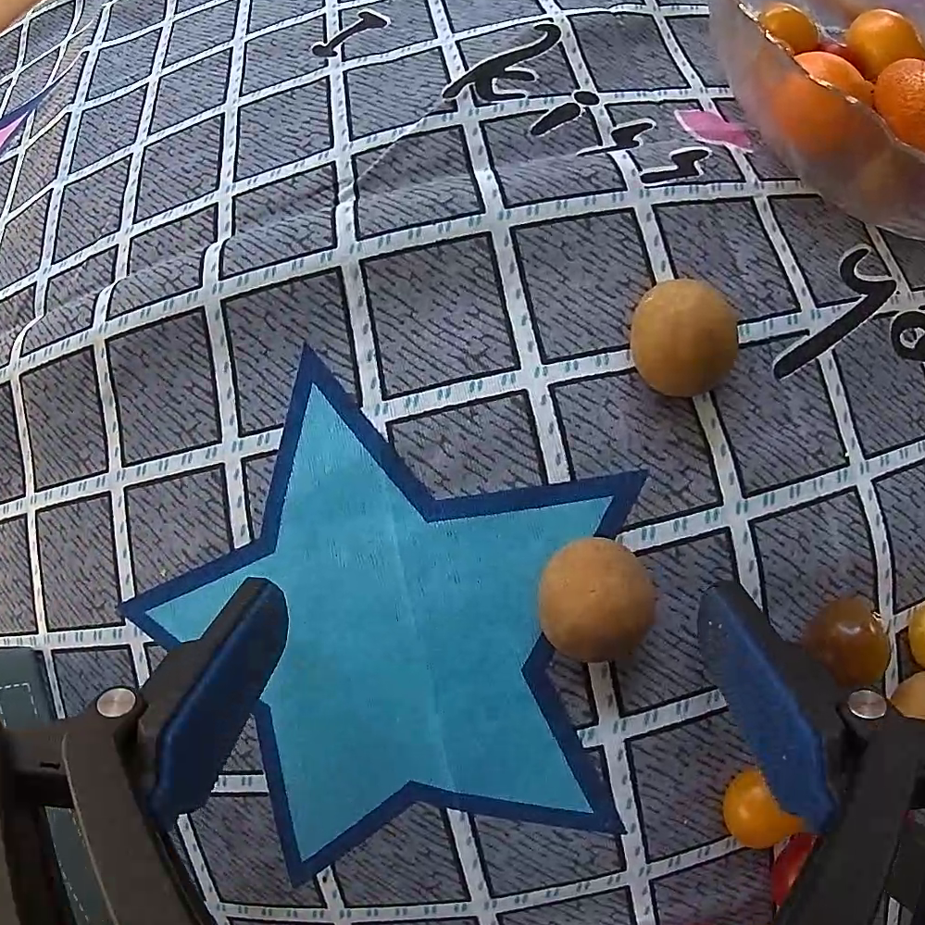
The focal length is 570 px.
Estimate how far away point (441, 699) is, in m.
0.122
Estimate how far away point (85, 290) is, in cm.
15.1
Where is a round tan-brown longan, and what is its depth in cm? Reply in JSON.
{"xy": [597, 599], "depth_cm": 10.8}
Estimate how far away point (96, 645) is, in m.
0.126
